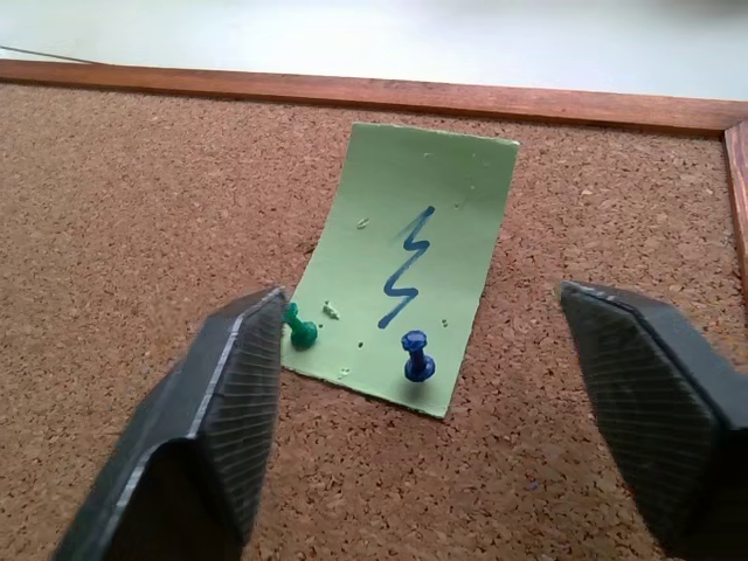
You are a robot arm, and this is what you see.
Looking at the green note @ [416, 186], how wide is it?
Roughly 50 millimetres.
At what distance from the camera does the blue pushpin @ [418, 367] appear?
Roughly 105 millimetres.
Camera-to-green note @ [416, 186] range?
Roughly 135 millimetres.
How long is the green note @ [416, 186] at its longest point?
Roughly 76 millimetres.
